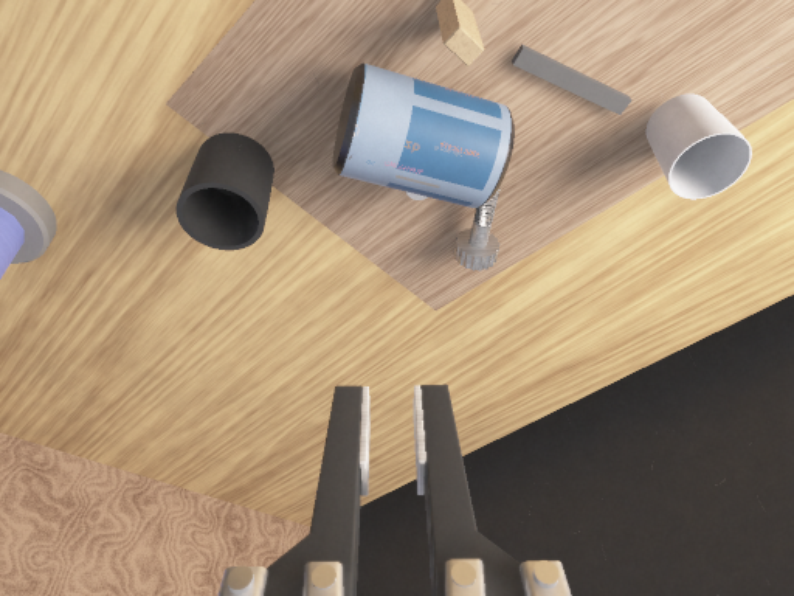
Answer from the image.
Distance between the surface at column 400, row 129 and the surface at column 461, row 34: 64 mm
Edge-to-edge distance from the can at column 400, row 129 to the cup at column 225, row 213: 55 mm
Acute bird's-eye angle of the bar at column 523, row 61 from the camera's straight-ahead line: 64°
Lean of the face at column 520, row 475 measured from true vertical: 0°
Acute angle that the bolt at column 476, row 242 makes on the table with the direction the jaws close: 86°
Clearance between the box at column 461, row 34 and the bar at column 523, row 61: 41 mm
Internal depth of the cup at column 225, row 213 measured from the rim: 59 mm
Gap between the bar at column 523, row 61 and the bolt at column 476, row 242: 84 mm
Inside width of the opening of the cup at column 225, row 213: 53 mm
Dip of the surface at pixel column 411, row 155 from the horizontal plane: 11°
